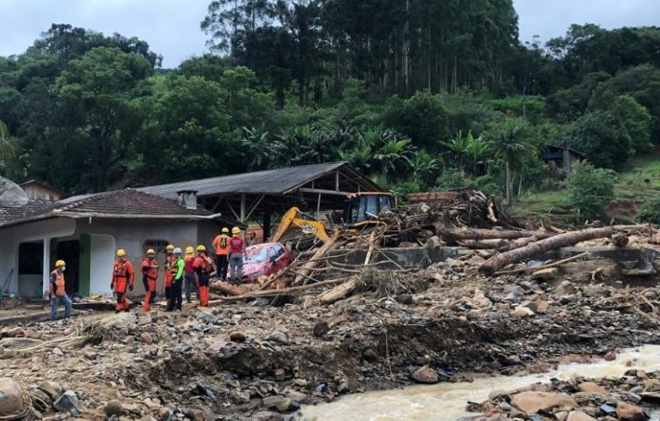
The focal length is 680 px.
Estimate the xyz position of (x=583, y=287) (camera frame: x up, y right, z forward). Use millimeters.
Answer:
(-1664, 5475, 14758)

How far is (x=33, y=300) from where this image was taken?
64.6 ft

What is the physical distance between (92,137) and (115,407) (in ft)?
142

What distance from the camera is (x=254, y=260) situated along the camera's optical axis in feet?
58.7

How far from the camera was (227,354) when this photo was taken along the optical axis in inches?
367

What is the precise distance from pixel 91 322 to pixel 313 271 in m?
6.32

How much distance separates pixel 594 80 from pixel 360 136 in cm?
3137

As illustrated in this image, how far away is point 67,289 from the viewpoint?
66.7 feet

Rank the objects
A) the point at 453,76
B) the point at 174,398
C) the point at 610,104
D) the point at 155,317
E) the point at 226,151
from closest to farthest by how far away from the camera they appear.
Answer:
1. the point at 174,398
2. the point at 155,317
3. the point at 226,151
4. the point at 610,104
5. the point at 453,76

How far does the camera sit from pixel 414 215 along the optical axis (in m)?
19.0

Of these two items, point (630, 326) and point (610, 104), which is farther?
point (610, 104)

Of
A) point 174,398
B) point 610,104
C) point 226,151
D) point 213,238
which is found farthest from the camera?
point 610,104

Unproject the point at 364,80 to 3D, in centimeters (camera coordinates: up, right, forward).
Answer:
(1366, 365, 7156)

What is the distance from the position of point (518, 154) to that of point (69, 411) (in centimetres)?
3366

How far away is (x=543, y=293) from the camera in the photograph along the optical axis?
1443cm

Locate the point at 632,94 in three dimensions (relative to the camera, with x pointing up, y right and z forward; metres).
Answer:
(9.94, 25.97, 58.66)

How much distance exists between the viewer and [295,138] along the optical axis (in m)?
44.5

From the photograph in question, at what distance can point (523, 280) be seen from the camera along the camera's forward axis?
15039 mm

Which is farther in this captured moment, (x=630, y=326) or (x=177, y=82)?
(x=177, y=82)

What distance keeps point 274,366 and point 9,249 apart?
15.0 meters

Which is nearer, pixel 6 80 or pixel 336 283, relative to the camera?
pixel 336 283

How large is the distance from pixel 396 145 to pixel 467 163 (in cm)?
583

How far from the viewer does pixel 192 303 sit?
14570mm
